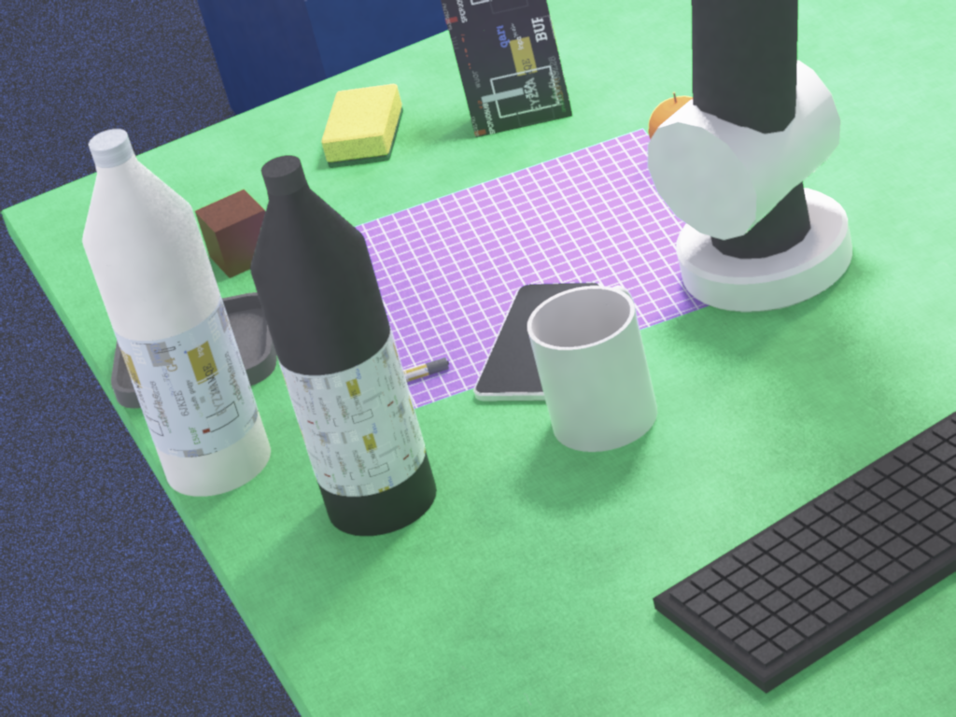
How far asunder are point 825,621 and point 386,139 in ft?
2.797

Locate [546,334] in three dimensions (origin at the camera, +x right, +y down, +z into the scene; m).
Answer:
(0.054, -0.019, 2.154)

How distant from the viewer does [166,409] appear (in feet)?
7.082

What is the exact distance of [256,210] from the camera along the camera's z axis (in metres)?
2.460

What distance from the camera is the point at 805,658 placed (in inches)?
73.86

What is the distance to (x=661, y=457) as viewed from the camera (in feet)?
6.935

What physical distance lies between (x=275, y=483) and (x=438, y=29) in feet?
5.200

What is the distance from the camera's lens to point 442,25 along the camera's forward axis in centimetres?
368.3

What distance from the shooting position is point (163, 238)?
6.819 ft

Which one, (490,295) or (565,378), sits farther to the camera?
(490,295)

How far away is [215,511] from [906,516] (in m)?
0.562

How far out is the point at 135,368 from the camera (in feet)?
7.044

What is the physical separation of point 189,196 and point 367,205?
7.68 inches

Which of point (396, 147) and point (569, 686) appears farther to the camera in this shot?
point (396, 147)

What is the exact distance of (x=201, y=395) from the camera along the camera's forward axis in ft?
7.058

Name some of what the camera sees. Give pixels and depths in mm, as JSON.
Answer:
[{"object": "battery", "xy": [426, 369], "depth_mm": 2269}, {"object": "bottle", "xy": [339, 358], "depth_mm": 2019}]

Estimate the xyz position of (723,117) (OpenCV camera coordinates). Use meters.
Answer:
(0.194, -0.191, 2.168)

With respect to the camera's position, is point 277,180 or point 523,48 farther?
point 523,48
